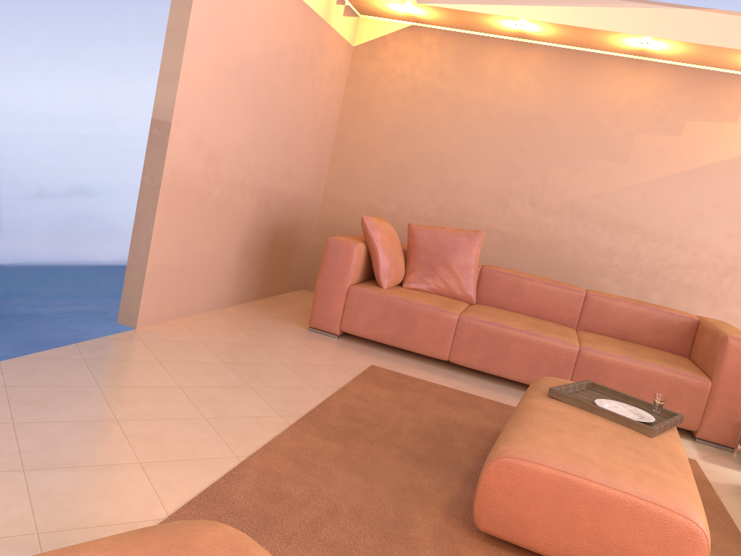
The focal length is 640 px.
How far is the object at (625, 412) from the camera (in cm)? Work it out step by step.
Edges: (596, 398), (654, 421)
Physical size: about 25.8 cm
Size in pixels = sqrt((654 - 596)^2 + (421 - 398)^2) = 62 px
Depth = focal length * physical size / size in pixels = 640 * 25.8 / 62 = 266.3 cm
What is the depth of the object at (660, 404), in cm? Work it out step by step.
Edges: (658, 392), (658, 414)
Physical size: about 9.1 cm
Size in pixels = 414 - 392 = 22 px
Depth = focal length * physical size / size in pixels = 640 * 9.1 / 22 = 264.7 cm
